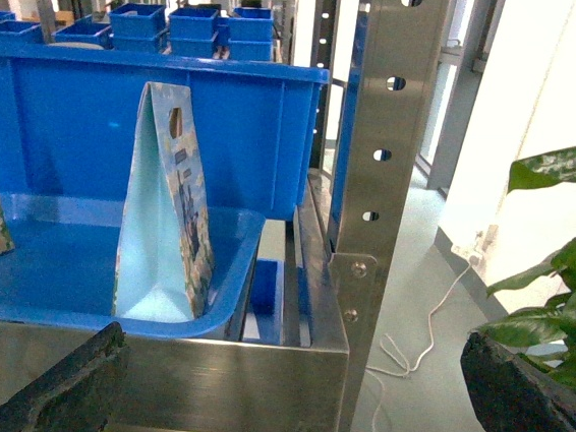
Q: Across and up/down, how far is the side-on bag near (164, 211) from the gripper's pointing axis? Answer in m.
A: Left: 0.072 m, down: 0.041 m.
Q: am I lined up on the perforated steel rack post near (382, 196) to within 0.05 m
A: No.
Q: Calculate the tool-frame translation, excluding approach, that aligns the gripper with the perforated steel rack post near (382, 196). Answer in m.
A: Right: 0.080 m, down: 0.053 m.
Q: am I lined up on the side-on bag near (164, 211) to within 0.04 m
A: No.
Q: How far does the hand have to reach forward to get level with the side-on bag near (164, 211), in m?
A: ~0.156 m.
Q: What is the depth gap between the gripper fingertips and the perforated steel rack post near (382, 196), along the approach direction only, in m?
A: ~0.210 m.
